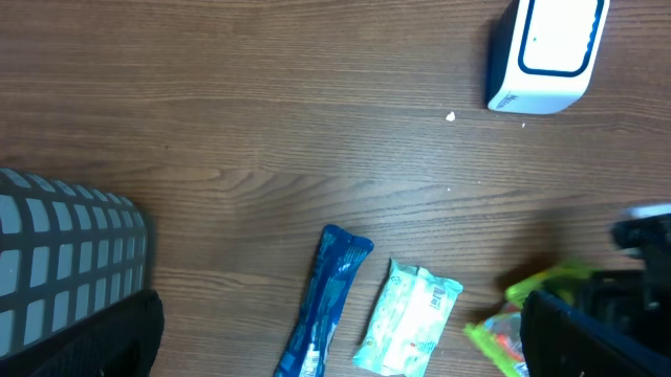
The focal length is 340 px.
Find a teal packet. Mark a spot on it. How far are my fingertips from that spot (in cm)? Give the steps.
Where the fingertips would meet: pixel (333, 309), depth: about 9.5 cm
Teal packet: pixel (417, 297), depth: about 37.3 cm
Ahead = object depth - fingertip depth = 37.3 - 9.5 = 27.8 cm
Right of the fingertips: about 8.9 cm
Down from the fingertips: about 8.5 cm
Distance = sqrt(ahead^2 + right^2 + down^2) = sqrt(27.8^2 + 8.9^2 + 8.5^2) = 30.4 cm
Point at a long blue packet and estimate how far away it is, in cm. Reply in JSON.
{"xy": [346, 249], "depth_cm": 37.7}
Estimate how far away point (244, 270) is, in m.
0.409
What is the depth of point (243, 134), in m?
0.420
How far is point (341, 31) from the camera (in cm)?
42.6
